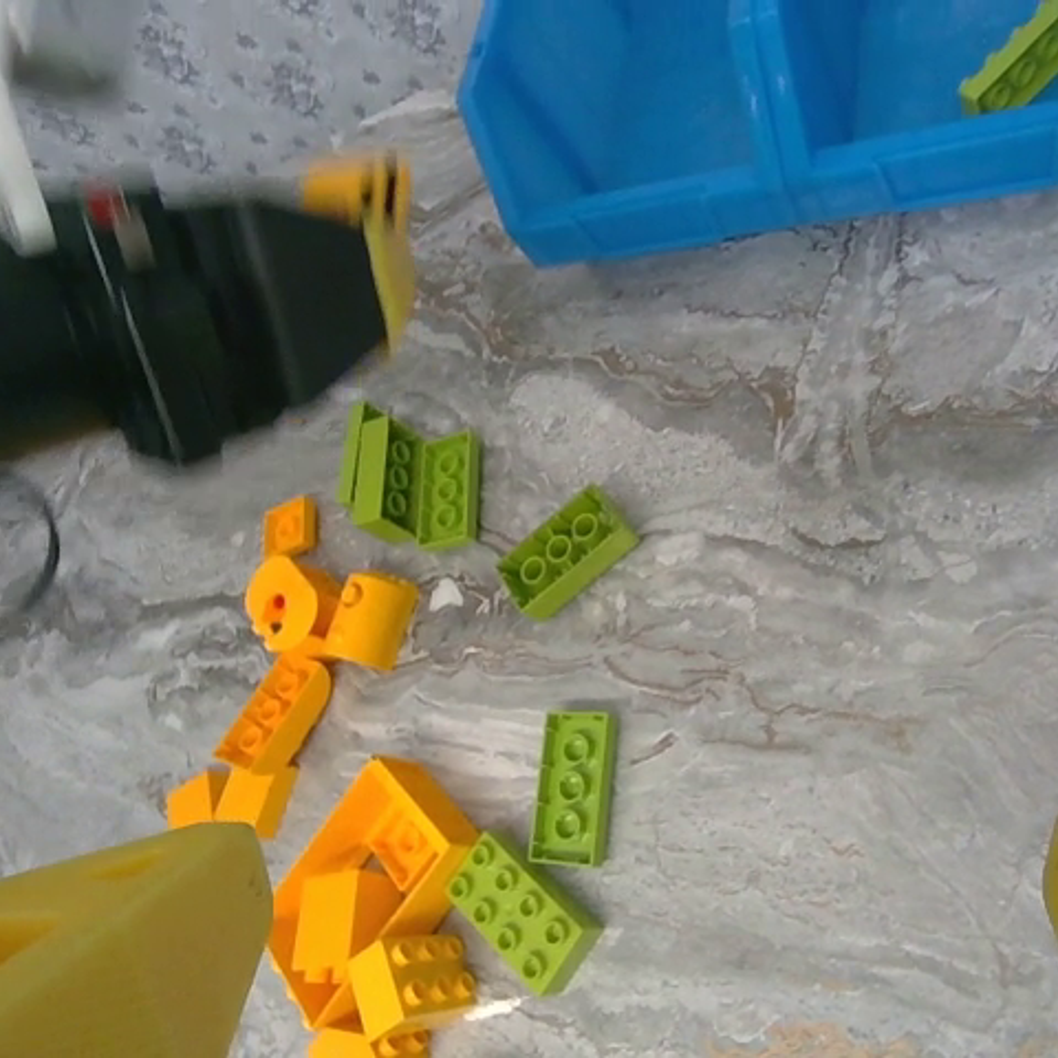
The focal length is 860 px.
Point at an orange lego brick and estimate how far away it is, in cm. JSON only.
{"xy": [263, 739], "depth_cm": 43.8}
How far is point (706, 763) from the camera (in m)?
0.36
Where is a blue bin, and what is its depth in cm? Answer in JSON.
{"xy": [640, 126], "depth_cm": 51.3}
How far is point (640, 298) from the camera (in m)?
0.47
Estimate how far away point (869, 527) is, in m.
0.37
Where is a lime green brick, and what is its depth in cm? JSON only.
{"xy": [1019, 71], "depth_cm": 39.1}
